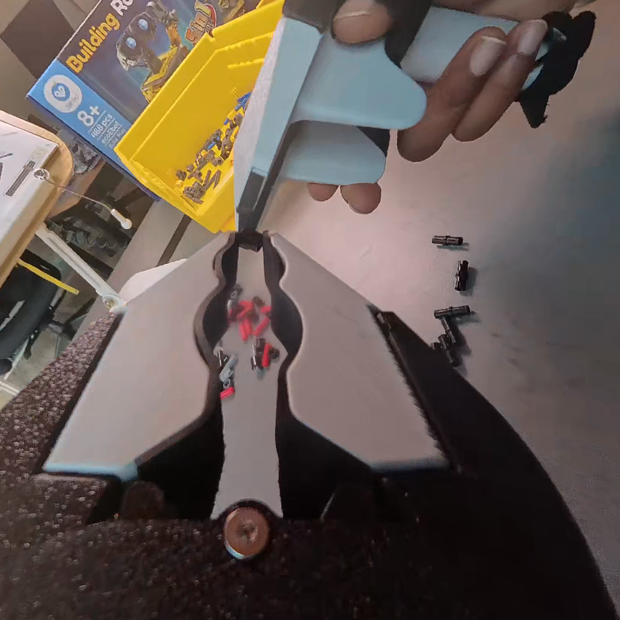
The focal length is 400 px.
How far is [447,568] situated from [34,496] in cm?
5.7

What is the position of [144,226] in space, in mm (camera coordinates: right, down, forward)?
(-265, -135, 594)

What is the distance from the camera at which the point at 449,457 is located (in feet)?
0.23

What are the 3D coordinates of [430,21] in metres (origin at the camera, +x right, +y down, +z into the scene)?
(0.049, -0.123, 0.167)

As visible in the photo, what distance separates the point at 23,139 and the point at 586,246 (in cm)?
45.3

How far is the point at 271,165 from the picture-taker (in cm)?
13.3

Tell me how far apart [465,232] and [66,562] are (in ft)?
0.76

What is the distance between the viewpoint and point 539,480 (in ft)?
0.23

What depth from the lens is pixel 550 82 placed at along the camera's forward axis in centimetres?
18.6

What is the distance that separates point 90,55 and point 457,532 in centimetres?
63.8

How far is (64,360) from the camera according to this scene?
0.08m

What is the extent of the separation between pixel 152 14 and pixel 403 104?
1.790 feet

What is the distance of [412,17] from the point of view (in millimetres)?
139

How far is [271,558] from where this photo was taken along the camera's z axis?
53mm

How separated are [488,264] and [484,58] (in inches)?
3.79

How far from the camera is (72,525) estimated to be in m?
0.06

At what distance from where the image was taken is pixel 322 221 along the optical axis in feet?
1.05

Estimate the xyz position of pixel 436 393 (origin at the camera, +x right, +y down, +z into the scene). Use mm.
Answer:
(23, 15, 82)
